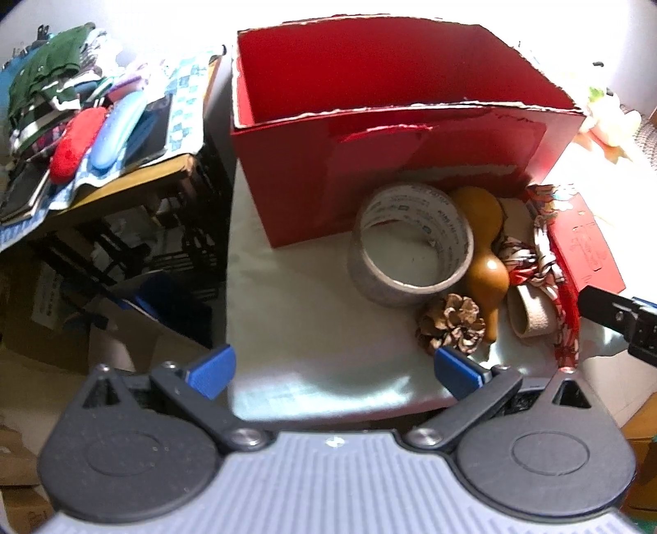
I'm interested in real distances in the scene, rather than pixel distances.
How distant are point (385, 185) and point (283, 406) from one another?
0.17 meters

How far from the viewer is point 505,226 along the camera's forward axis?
23.2 centimetres

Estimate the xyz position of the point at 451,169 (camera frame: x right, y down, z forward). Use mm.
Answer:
(88, -81, 217)

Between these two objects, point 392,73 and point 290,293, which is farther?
point 392,73

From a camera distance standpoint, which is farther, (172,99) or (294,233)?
(172,99)

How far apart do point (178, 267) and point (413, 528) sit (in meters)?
1.19

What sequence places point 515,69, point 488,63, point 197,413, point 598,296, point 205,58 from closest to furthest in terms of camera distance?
point 197,413 < point 598,296 < point 515,69 < point 488,63 < point 205,58

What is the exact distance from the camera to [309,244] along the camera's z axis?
0.26 m

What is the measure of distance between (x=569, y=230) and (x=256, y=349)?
29.6 centimetres

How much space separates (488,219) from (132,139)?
1.606 ft

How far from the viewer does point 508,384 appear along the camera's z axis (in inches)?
3.09

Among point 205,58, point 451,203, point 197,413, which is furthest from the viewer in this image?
point 205,58

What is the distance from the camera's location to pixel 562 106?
198 mm

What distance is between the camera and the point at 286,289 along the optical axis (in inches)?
9.74

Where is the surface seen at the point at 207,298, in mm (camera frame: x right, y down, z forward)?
(-450, 88, 979)

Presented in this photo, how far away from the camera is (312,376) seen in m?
0.21

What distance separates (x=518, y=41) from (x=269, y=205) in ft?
2.31

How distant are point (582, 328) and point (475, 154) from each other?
7.71 inches

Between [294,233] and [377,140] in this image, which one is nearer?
[377,140]

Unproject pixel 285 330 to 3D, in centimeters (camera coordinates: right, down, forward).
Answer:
(-4.1, 4.4, 23.2)

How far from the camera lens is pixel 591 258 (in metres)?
0.21

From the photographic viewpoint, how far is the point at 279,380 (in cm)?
21.5

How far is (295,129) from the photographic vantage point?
155 millimetres
